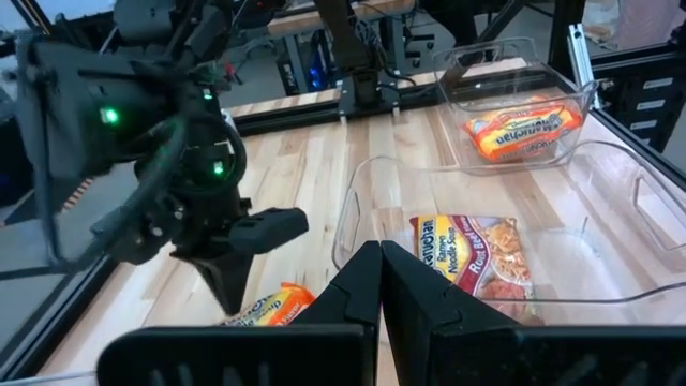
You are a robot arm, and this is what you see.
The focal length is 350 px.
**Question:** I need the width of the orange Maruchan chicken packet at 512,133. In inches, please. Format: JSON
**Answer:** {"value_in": 2.7}

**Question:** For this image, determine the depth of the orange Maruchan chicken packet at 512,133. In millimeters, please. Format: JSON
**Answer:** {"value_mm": 475}

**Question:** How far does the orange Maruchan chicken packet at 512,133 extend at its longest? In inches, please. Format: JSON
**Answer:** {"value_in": 6.0}

